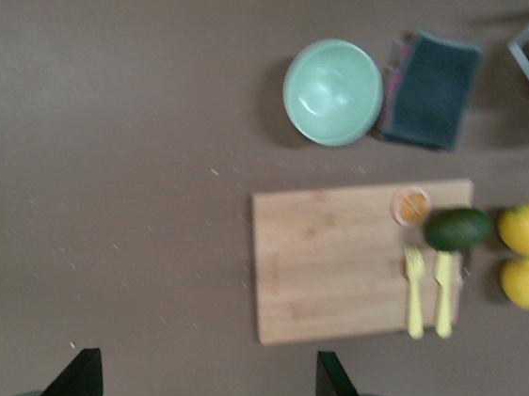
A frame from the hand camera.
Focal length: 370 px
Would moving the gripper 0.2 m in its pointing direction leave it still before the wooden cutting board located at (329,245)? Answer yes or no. yes
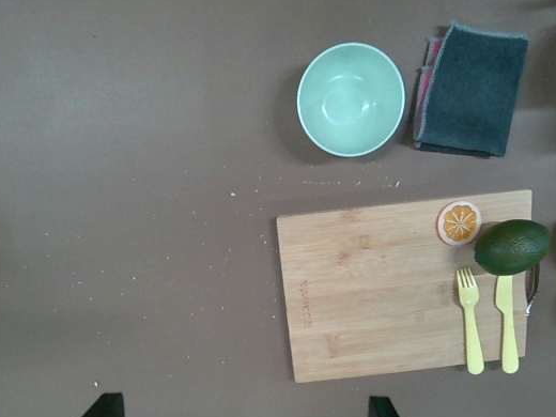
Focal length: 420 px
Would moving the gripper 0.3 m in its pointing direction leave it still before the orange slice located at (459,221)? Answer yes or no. yes
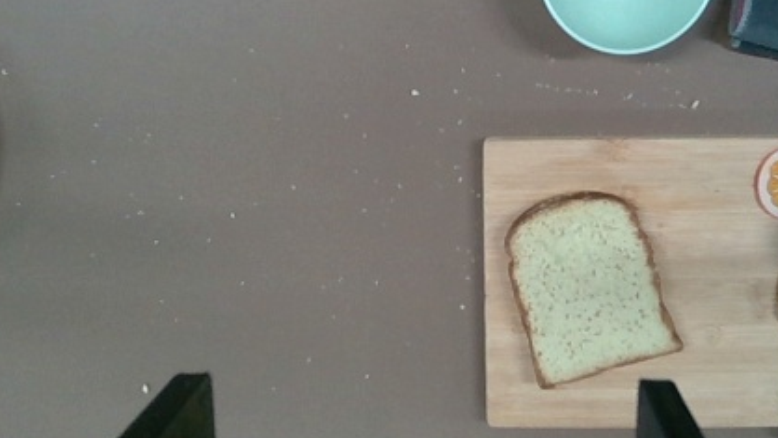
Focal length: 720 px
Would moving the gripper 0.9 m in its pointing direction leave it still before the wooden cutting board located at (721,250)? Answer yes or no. no
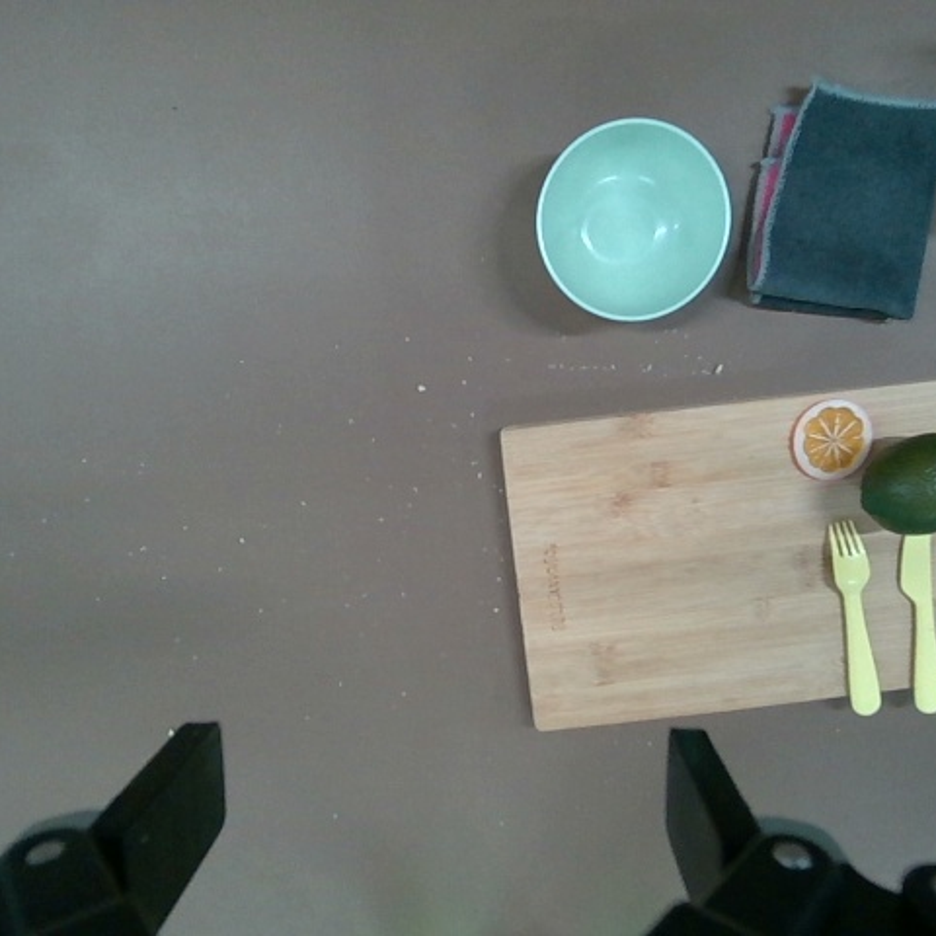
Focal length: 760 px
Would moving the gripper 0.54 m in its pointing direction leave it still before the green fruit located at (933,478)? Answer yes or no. no
